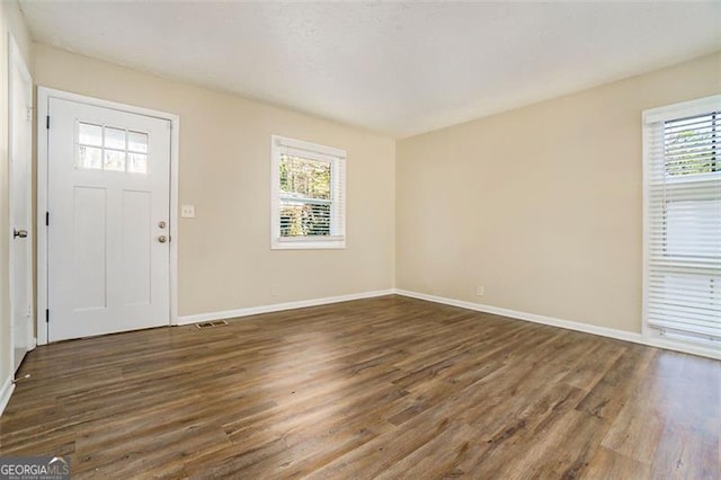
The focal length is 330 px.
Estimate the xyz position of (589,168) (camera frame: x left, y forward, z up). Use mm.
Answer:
(-2472, 3568, 771)

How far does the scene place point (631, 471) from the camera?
4.74 ft

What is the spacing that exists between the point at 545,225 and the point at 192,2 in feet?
13.2

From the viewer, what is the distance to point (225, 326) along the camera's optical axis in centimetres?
362

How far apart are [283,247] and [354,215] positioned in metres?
1.32

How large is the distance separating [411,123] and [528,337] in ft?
10.6

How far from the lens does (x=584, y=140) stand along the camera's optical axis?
362cm

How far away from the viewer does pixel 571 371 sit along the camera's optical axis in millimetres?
2525

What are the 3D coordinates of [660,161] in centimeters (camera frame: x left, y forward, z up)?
(-286, 315, 74)

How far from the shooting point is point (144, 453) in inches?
59.4

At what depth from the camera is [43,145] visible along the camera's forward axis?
2902 millimetres

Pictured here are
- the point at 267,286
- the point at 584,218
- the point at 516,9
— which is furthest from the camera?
the point at 267,286

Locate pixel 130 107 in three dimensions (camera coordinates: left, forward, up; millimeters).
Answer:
(2314, 3324, 1330)

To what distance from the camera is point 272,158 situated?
4.30m

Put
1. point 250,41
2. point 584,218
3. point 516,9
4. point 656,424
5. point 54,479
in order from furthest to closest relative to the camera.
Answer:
point 584,218, point 250,41, point 516,9, point 656,424, point 54,479

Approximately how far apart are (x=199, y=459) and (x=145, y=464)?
8.5 inches

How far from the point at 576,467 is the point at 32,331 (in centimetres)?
401

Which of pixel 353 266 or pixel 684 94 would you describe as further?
pixel 353 266

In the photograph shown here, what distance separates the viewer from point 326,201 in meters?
4.99

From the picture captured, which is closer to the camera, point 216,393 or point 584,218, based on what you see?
point 216,393

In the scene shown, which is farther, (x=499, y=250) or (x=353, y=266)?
(x=353, y=266)

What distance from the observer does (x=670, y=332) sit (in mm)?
3092

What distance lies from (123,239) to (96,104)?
131 centimetres
